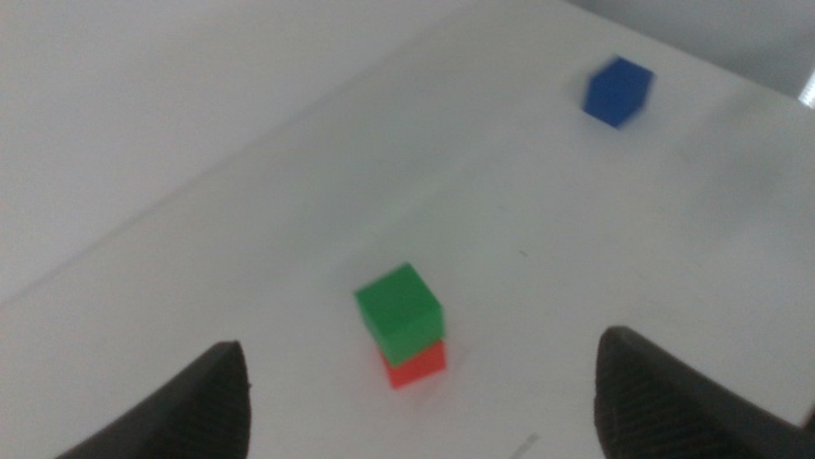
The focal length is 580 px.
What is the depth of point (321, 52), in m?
0.722
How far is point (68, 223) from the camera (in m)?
0.614
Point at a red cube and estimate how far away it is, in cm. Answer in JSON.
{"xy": [428, 362], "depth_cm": 49.7}
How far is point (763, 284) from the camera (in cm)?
53.1
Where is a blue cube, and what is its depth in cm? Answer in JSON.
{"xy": [620, 82], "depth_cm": 66.4}
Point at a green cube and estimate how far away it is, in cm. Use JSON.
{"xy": [400, 307], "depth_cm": 44.3}
